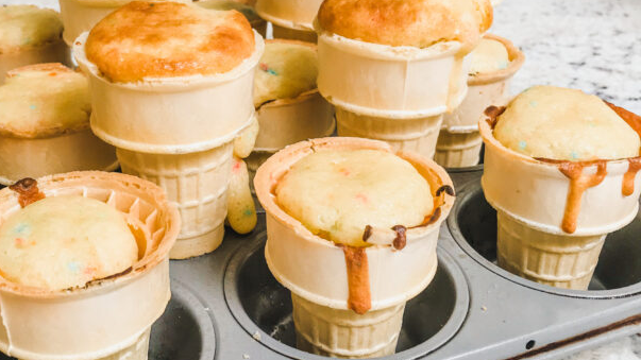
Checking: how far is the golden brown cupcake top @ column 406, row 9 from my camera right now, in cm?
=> 34.5
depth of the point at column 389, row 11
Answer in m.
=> 0.345
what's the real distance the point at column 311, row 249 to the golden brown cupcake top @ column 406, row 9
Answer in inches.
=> 3.8
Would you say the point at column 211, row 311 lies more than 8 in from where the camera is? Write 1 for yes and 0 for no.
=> 1
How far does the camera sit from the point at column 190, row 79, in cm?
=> 31.3
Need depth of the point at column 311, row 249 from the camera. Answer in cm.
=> 29.6
